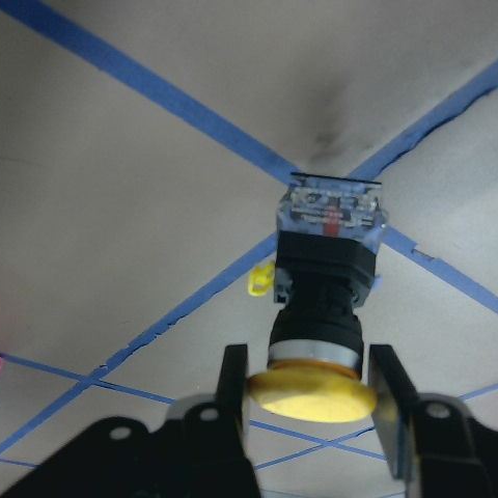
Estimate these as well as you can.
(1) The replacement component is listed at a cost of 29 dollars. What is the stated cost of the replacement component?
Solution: 29 dollars
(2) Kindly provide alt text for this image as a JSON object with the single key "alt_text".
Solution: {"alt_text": "Gripper holding a yellow-topped component over a pale surface with crossing blue lines"}
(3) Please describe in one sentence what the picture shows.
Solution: A dark gripper holds a push-button-like component with a yellow round top, a black body and a clear end section above a pale surface marked with blue lines.
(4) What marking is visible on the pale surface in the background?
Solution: Crossing blue lines
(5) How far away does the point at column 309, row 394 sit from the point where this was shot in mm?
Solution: 133
